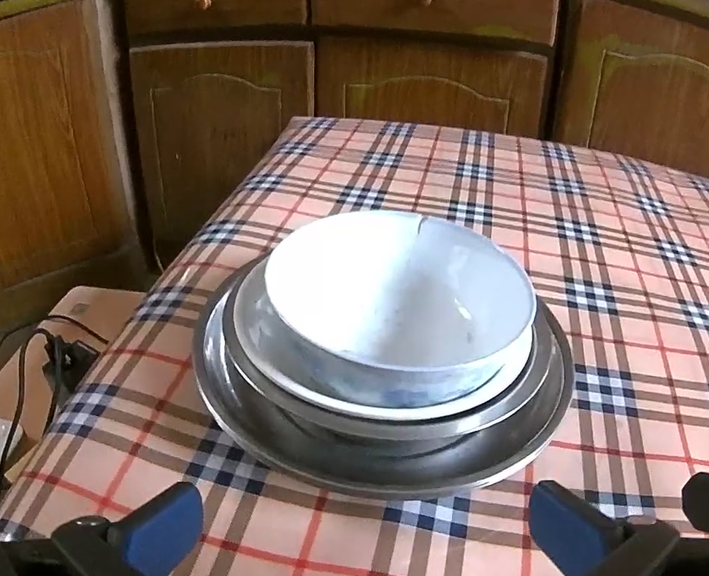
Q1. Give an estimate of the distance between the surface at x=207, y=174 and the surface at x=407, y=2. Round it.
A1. Best guess: 0.48 m.

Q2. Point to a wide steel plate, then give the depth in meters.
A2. x=531, y=443, 0.24 m

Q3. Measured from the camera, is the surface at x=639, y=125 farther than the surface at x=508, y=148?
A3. Yes.

